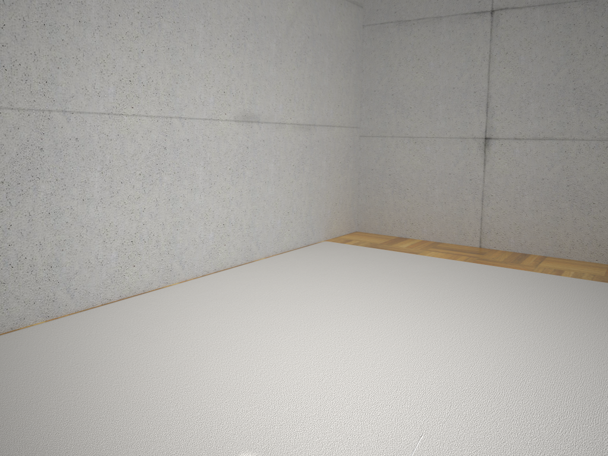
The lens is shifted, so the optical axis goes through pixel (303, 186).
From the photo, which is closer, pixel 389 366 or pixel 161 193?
pixel 389 366

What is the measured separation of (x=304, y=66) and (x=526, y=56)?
2.07 m

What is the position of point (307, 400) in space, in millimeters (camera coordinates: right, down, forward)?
(13, 873, 2137)

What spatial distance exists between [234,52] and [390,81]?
2.15 metres

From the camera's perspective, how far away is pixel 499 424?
1982mm

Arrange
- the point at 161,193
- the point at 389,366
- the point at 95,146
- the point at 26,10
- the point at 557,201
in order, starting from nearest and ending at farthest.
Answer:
the point at 389,366 → the point at 26,10 → the point at 95,146 → the point at 161,193 → the point at 557,201

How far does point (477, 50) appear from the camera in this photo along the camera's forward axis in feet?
16.9

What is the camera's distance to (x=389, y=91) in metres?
5.69

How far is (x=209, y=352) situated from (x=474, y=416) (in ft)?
4.12

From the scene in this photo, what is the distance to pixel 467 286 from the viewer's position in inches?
152

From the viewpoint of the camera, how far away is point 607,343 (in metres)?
2.81

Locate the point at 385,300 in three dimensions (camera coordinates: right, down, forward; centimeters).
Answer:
(54, 76, 349)

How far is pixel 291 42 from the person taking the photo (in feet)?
15.6

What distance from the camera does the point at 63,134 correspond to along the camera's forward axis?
2.99 metres

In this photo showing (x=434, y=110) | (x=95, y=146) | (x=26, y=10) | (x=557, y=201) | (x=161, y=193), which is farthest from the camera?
(x=434, y=110)

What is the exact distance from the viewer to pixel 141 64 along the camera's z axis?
3.40 m

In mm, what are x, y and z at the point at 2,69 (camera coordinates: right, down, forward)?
(-1548, -596, 2692)

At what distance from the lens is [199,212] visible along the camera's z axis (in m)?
3.93

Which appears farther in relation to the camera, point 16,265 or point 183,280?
point 183,280

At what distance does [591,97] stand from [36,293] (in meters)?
4.58

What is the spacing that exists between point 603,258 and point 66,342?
435cm

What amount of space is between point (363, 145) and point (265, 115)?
1740mm

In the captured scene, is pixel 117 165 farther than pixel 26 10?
Yes
